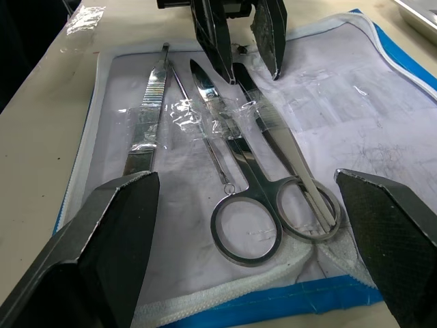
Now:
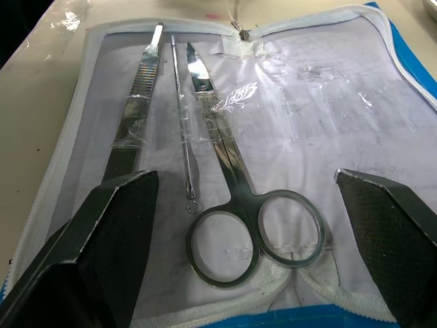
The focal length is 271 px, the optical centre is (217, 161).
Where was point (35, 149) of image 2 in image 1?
[56, 158]
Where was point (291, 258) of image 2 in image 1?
[311, 235]
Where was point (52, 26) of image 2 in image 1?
[61, 52]
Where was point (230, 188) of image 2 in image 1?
[247, 178]
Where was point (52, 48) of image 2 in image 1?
[65, 71]
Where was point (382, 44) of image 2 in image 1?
[369, 43]
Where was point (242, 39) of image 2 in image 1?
[241, 53]
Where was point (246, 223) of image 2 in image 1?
[266, 207]
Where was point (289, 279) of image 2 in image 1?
[312, 252]
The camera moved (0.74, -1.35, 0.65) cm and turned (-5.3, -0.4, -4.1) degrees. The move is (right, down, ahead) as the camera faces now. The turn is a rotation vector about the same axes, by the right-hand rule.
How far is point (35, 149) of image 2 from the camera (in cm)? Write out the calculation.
Same point in image 1: (56, 158)
Lens distortion: small
Without the rotation = (56, 158) rotated by (5.3, 0.4, 4.1) degrees = (59, 121)
Shift in y = 121 - 149 = -28 px
Pixels from centre = 121 - 161 = -40 px
Depth = (focal length × move down - pixels from centre × move ahead) / shift = (271 × (-1.35) - (-40) × 0.65) / (-28) = (-365.85 - (-26)) / (-28) = -339.85 / (-28) = 12.1 cm
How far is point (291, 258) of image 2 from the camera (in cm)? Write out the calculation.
Same point in image 1: (311, 235)
Lens distortion: small
Without the rotation = (311, 235) rotated by (5.3, 0.4, 4.1) degrees = (307, 215)
Shift in y = 215 - 258 = -43 px
Pixels from centre = 215 - 161 = 54 px
Depth = (focal length × move down - pixels from centre × move ahead) / shift = (271 × (-1.35) - 54 × 0.65) / (-43) = (-365.85 - 35.1) / (-43) = -400.95 / (-43) = 9.3 cm
